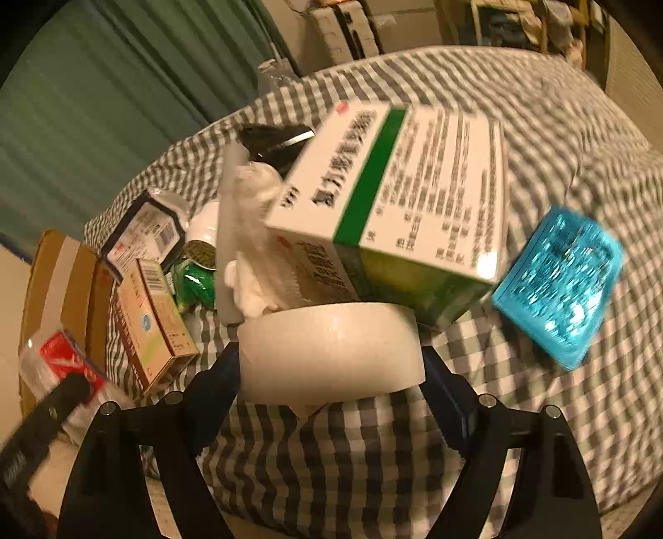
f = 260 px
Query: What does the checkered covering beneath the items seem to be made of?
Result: Woven fabric
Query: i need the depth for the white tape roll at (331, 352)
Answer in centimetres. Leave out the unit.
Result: 7.4
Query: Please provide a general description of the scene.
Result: A black gripper holds a white roll above a surface covered with checkered cloth. Several packages, including boxes and a shiny blue packet, lie on the cloth along with other small items. A green curtain hangs in the background on the left.
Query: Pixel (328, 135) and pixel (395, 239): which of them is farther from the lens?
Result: pixel (328, 135)
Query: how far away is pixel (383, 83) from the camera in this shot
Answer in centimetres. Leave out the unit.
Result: 21.1
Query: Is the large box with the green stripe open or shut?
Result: The large box with the green stripe appears to be shut.
